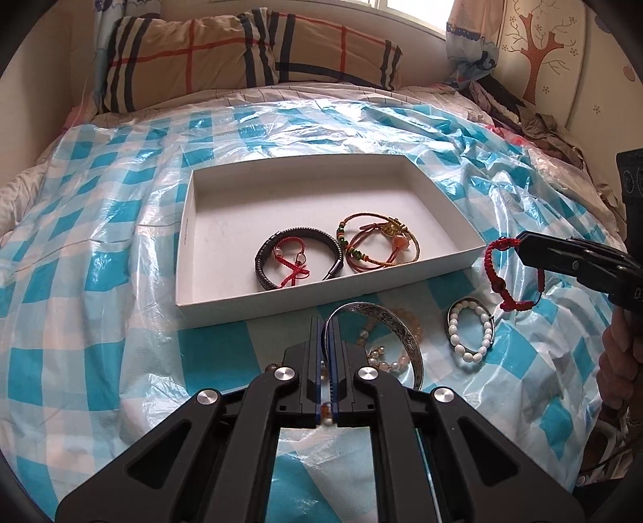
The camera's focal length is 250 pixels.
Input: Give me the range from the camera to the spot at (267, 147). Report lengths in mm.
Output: About 377 mm.
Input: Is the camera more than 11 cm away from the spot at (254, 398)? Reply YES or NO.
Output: NO
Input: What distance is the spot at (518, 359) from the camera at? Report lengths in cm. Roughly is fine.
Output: It's 16 cm away.
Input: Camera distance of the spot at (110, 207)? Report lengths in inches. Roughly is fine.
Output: I'd say 9 in.
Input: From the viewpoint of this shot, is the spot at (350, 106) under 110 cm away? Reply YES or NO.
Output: YES
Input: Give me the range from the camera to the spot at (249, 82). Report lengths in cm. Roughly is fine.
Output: I'd say 65 cm.
